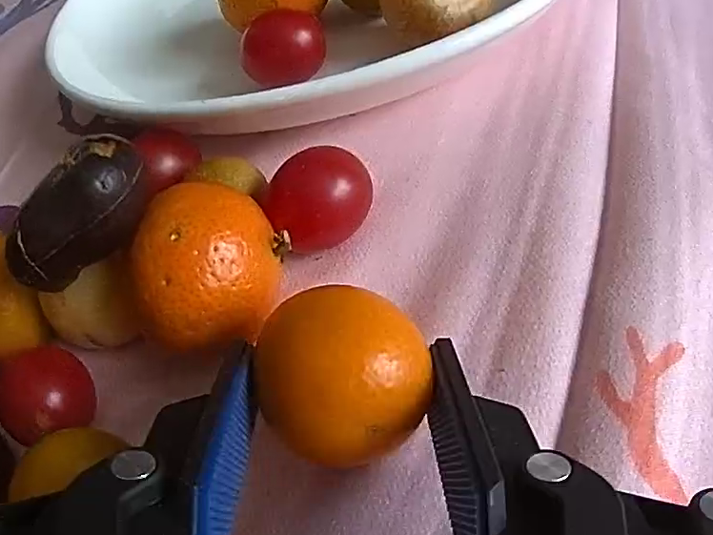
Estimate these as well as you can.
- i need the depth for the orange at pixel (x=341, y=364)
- Roughly 10.2 centimeters.
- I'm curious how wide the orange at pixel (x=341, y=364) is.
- Roughly 3.5 centimeters.
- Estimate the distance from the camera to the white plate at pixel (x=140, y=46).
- Roughly 27.2 centimeters.
